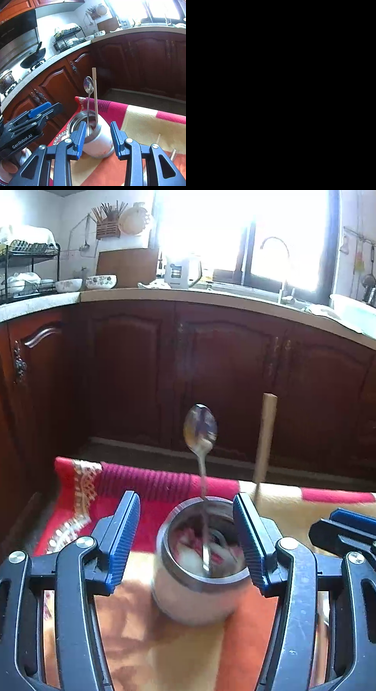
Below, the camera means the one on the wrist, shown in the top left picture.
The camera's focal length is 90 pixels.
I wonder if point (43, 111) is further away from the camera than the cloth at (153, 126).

Nope

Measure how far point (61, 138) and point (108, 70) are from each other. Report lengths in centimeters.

It comes to 94 centimeters.

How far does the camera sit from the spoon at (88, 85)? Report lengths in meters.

The spoon at (88, 85) sits about 0.21 meters away.

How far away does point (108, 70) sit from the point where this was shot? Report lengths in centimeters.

It's about 108 centimeters away.

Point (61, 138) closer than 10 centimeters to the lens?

Nope

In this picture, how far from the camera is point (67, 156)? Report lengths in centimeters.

I'd estimate 6 centimeters.

